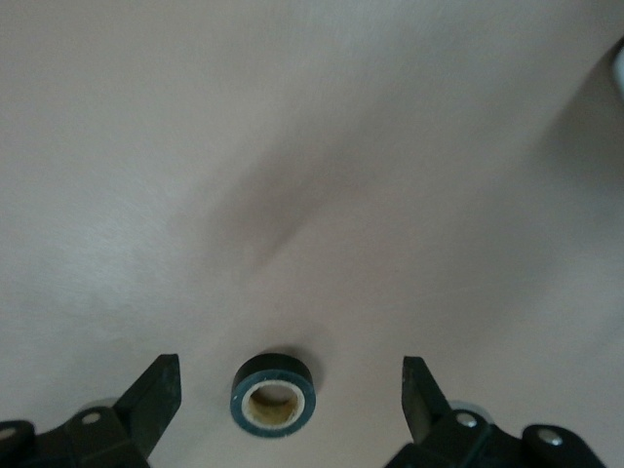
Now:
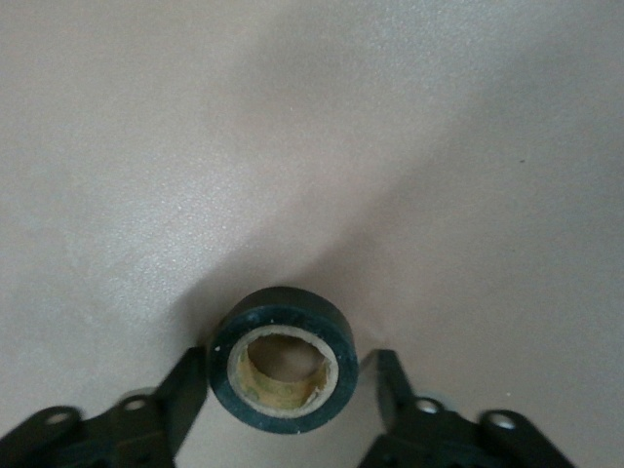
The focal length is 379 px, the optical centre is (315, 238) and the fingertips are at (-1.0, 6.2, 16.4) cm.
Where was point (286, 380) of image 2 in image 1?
[274, 405]
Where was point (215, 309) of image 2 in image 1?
[224, 372]
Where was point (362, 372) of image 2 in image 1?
[318, 399]
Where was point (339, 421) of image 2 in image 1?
[308, 427]
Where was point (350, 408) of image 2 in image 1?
[312, 419]
